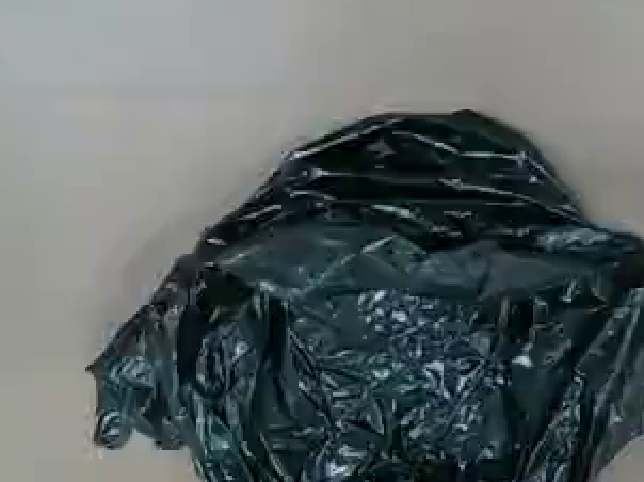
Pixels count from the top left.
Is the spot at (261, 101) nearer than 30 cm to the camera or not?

no

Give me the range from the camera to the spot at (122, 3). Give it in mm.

574 mm

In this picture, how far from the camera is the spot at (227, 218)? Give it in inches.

21.5 in

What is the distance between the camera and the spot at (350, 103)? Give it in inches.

22.6 in

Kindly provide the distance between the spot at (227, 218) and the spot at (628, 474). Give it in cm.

36.0 cm

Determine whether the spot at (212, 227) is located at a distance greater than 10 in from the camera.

yes

